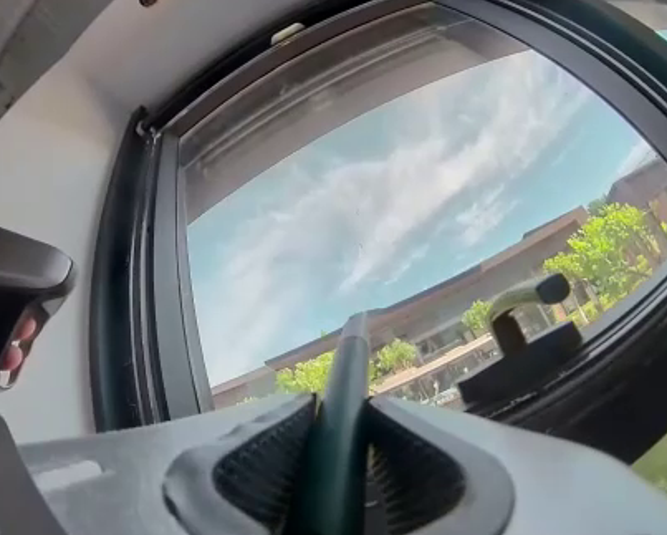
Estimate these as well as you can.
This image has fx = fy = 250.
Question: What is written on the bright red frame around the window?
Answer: The frame around the window is black or dark grey, not bright red, and no writing can be made out on it.

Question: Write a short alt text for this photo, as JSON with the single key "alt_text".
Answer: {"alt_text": "Wide-angle view from a gripper holding a dark rod in front of a dark-framed window, with trees, a long low building and a cloudy blue sky outside."}

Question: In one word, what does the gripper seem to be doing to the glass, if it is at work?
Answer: Cleaning

Question: what is distance of the handle at x=336, y=421 to the camera
Tell me briefly.
Answer: It's roughly 9.1cm from the lens.

